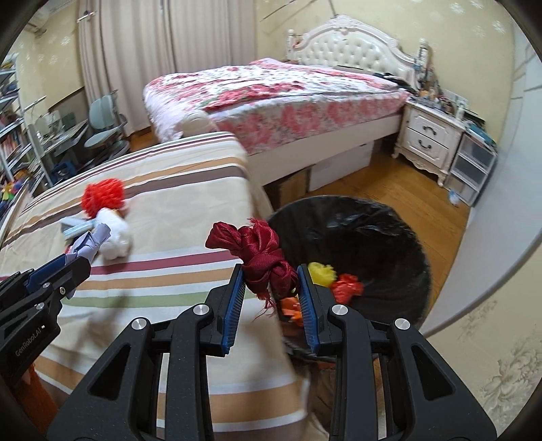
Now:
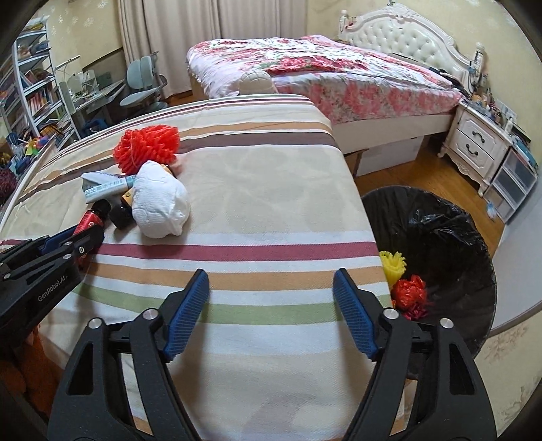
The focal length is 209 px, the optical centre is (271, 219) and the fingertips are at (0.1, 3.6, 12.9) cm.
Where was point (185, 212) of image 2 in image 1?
[127, 241]
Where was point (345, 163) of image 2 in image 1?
[244, 189]
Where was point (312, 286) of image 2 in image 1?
[202, 280]
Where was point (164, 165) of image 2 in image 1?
[115, 209]
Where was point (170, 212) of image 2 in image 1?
[116, 241]
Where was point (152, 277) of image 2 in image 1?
[110, 285]
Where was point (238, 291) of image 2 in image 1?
[158, 287]
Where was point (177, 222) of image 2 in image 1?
[122, 247]
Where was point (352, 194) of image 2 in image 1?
[242, 214]
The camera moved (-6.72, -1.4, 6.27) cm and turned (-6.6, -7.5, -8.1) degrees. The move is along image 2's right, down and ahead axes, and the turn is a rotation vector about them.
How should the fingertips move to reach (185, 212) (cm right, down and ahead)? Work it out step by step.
Same point in image 1: (127, 241)
Lens distortion: too large to triangulate
Estimated depth: about 13.8 cm
Right of the camera: about -6.1 cm
Down from the camera: about -0.4 cm
From the fingertips = (right, down, depth) - fingertips = (-6.1, -0.4, 13.8) - (0.1, 3.6, 12.9) = (-6.2, -4.0, 0.9) cm
Would closing now pinch that exact spot? no
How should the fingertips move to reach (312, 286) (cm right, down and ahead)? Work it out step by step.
Same point in image 1: (202, 280)
Lens distortion: too large to triangulate
Estimated depth: about 12.0 cm
Right of the camera: about 2.5 cm
Down from the camera: about 4.0 cm
From the fingertips = (right, down, depth) - fingertips = (2.5, 4.0, 12.0) - (0.1, 3.6, 12.9) = (2.4, 0.4, -0.9) cm
Would closing now pinch that exact spot? maybe
